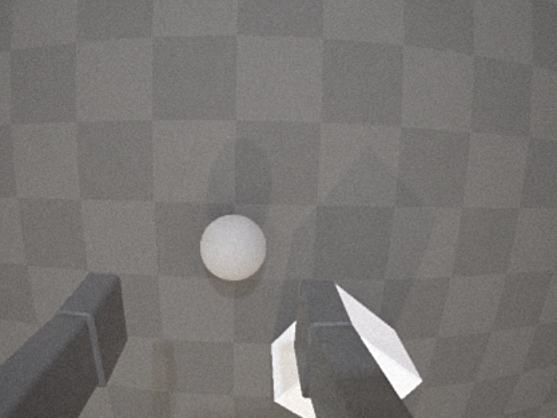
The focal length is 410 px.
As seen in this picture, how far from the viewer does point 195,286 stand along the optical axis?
18.0 cm

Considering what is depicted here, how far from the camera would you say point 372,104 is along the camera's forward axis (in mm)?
163

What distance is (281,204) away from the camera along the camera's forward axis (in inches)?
6.77

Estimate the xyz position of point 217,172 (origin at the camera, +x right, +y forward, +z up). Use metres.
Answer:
(-0.026, 0.167, 0.015)

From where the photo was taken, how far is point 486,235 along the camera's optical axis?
0.18 m

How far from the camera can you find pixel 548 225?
0.600ft

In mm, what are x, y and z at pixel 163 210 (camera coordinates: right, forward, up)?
(-49, 170, -1)

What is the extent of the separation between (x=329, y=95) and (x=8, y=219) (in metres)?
0.16

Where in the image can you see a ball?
(233, 247)

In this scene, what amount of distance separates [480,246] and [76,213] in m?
0.19

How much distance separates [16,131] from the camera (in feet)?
0.51

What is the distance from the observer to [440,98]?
163 mm

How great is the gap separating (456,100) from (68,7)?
0.17 meters

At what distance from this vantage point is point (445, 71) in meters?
0.16

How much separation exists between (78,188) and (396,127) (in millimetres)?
142
